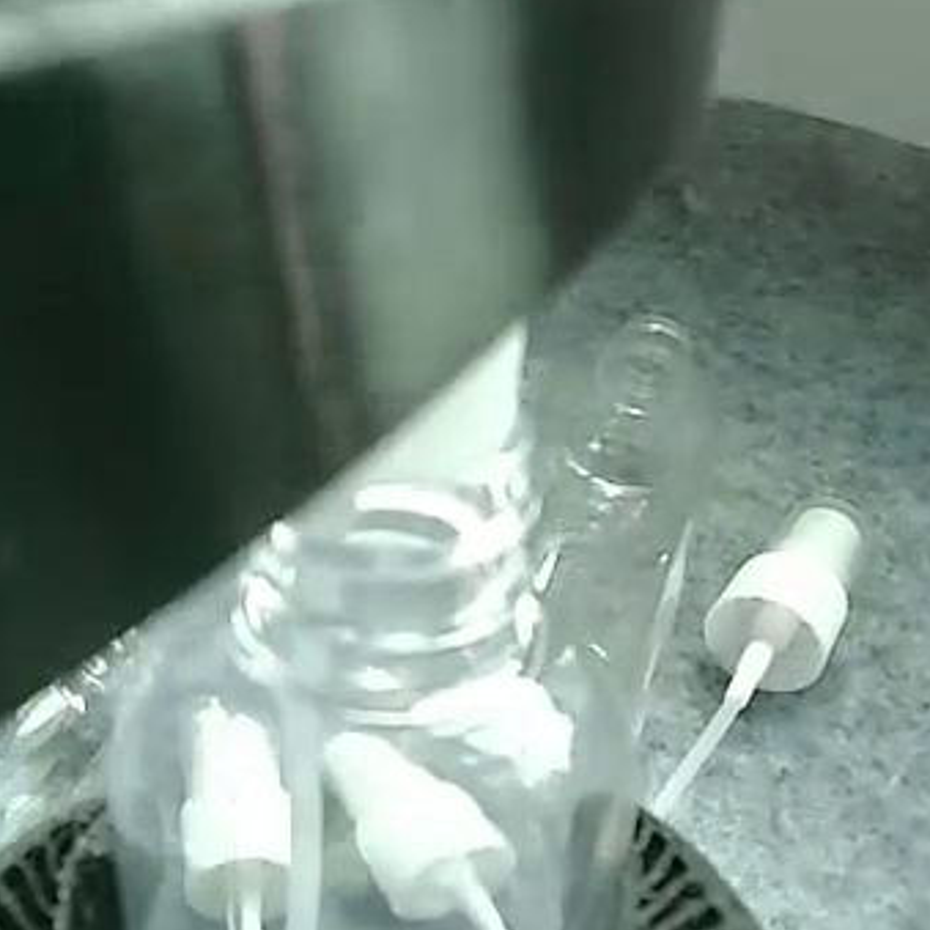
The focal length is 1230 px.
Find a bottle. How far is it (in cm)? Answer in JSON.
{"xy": [624, 443], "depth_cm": 29.0}
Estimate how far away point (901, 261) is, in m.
0.345
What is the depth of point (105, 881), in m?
0.113
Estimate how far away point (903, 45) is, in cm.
37.2
